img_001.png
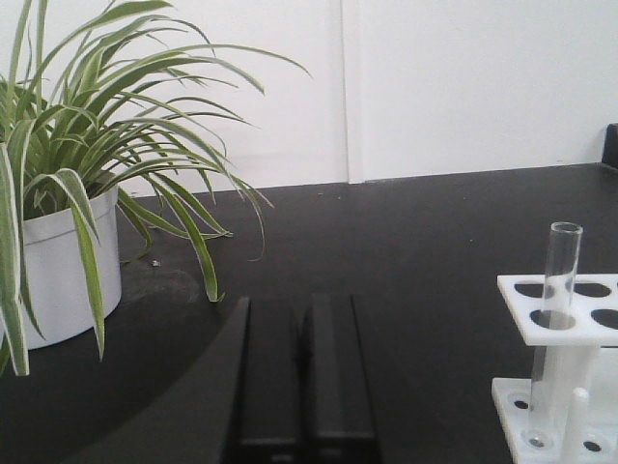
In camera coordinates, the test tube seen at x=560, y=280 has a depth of 27 cm.
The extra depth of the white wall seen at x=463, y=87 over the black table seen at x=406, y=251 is 22 cm.
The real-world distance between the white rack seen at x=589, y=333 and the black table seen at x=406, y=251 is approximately 31 cm.
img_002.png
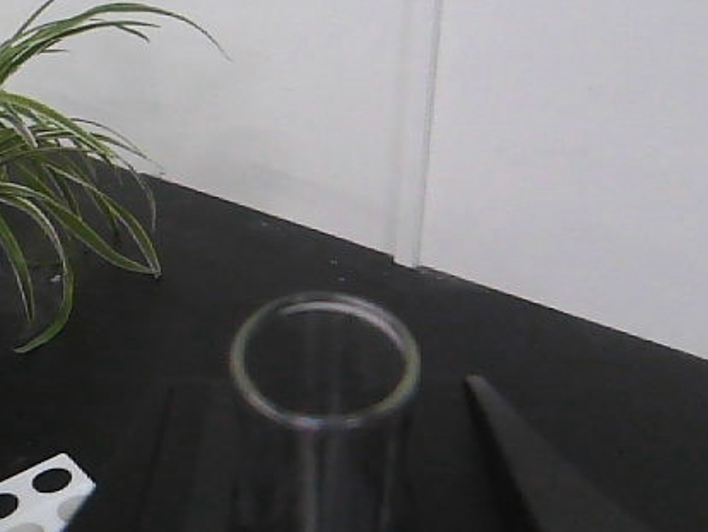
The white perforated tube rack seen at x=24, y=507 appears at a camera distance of 49 cm.
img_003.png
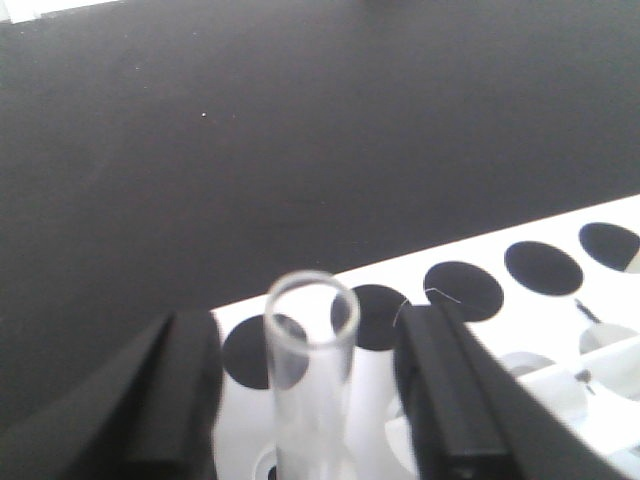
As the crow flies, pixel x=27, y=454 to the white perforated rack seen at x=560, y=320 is 13 cm.
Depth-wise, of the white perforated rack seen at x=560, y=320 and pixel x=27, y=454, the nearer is pixel x=27, y=454.
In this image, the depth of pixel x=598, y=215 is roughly 17 cm.
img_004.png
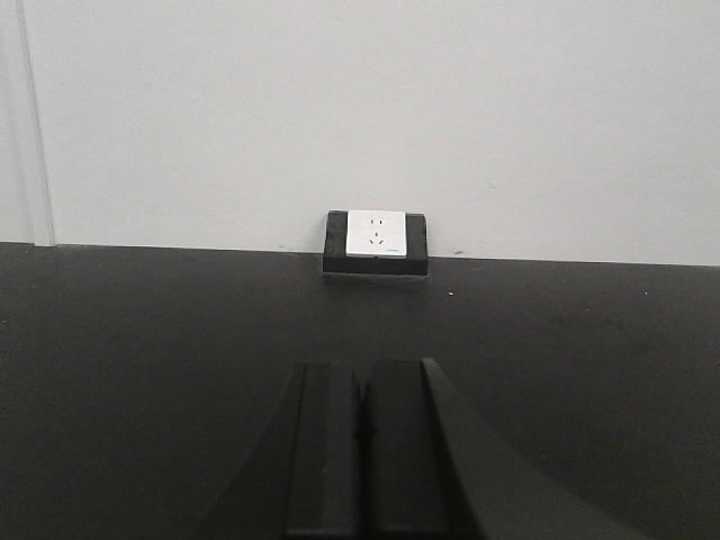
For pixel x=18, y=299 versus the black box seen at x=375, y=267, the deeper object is the black box seen at x=375, y=267.
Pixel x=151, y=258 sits 80 cm from the camera.
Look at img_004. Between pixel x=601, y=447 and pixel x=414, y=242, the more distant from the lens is pixel x=414, y=242.
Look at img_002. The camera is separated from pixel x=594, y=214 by 84 cm.
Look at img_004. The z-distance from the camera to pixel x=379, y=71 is 77 cm.
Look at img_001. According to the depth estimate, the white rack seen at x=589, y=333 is 26 cm from the camera.
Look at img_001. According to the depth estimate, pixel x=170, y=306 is 49 cm from the camera.
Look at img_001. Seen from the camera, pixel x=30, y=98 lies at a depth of 40 cm.
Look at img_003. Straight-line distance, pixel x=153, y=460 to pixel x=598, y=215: 16 cm.
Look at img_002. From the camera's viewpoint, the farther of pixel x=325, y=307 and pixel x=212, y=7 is pixel x=212, y=7.
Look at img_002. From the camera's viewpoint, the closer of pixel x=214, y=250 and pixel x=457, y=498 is pixel x=457, y=498.
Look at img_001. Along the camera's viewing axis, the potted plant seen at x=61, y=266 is 42 cm out.
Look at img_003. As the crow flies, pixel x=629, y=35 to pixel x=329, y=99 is 32 cm.
